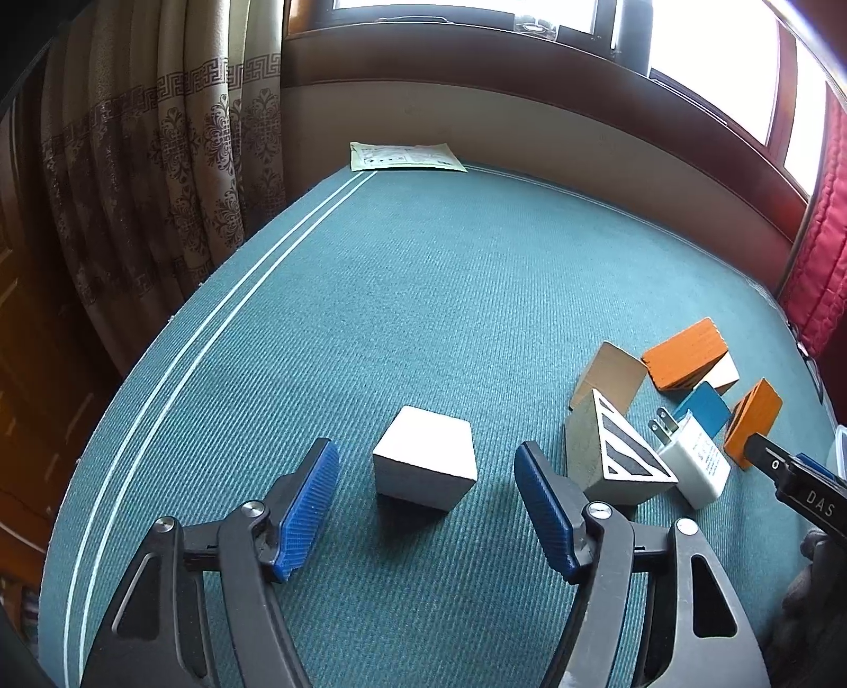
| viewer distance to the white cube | 0.094 m |
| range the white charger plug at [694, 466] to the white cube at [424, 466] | 0.132 m |
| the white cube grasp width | 0.032 m |
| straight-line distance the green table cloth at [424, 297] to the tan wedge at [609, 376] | 0.115 m |
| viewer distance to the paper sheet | 0.365 m |
